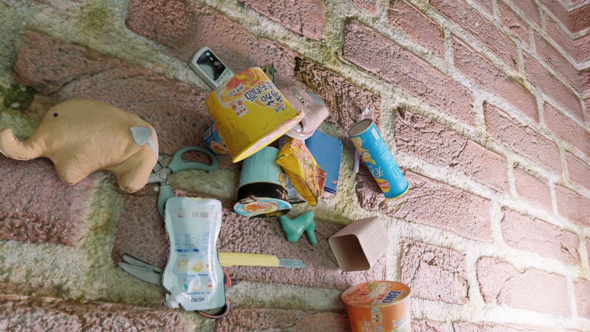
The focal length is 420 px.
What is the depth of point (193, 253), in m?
0.709
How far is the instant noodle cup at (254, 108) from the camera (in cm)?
69.5
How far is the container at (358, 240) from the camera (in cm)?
97.2
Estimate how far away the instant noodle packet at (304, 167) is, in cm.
84.0
